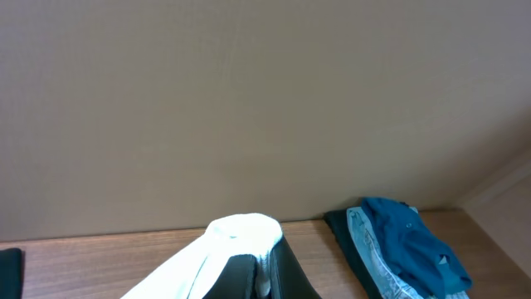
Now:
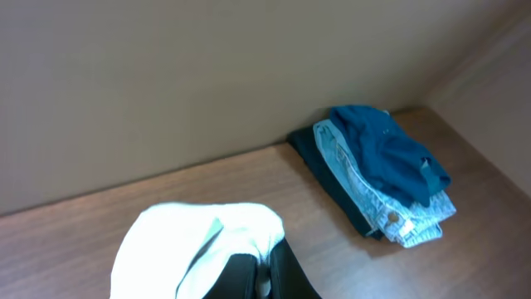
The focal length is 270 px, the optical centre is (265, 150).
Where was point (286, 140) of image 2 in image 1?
[323, 218]
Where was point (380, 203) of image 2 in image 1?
[397, 287]
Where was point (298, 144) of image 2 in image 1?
[332, 223]
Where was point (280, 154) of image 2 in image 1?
[315, 228]
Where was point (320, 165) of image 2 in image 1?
[349, 244]
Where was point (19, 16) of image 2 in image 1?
[187, 126]
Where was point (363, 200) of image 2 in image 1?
[383, 282]
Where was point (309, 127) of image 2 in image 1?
[344, 210]
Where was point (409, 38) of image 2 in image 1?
[431, 153]
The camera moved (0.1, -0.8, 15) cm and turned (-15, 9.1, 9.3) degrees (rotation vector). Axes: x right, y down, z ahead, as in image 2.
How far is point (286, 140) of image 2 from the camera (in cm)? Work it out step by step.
In image 1: (323, 218)
Lens distortion: small
Without the rotation = (323, 218) rotated by (15, -9.1, -9.3) degrees = (282, 139)
Shift in x = 282 - 286 = -4 px, too small to triangulate
Depth ≈ 59.7 cm
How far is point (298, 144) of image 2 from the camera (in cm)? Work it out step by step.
In image 1: (332, 223)
Lens distortion: small
Without the rotation = (332, 223) rotated by (15, -9.1, -9.3) degrees = (291, 142)
Shift in x = 291 - 298 = -7 px, too small to triangulate
Depth ≈ 56.2 cm
